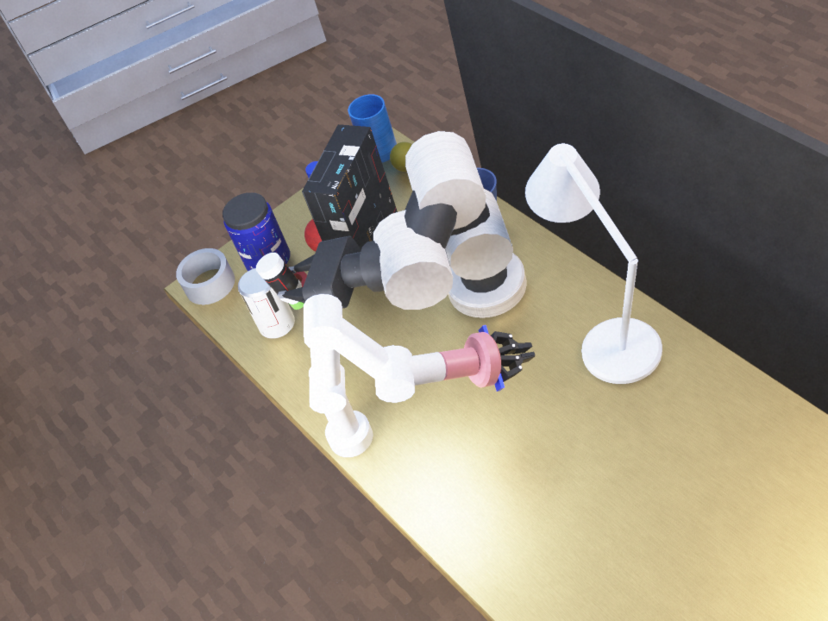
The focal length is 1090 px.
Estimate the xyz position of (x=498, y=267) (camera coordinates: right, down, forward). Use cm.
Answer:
(13.6, -6.9, 175.9)

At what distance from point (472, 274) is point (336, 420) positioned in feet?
1.070

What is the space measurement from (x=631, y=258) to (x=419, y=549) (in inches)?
20.87

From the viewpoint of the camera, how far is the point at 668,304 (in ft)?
7.198

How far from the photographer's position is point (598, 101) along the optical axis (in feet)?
6.330

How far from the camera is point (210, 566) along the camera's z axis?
2.456 metres

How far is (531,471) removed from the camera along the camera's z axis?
1.630 metres

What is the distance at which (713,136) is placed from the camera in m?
1.731

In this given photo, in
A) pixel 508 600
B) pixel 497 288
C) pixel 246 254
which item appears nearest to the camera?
pixel 508 600

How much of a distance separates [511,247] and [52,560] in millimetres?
1475

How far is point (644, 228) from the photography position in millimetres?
2077

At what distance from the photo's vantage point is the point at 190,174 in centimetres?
334.3

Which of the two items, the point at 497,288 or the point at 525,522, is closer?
the point at 525,522

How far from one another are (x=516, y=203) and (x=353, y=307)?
68.2 centimetres

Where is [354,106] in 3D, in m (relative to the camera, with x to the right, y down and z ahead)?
(-0.116, -0.394, 2.096)

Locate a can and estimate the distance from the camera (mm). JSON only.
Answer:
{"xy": [266, 306], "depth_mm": 1836}

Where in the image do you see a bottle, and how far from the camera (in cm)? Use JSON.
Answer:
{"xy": [279, 276], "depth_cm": 173.5}

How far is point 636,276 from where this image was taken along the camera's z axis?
222.2 centimetres

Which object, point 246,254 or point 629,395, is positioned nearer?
point 629,395
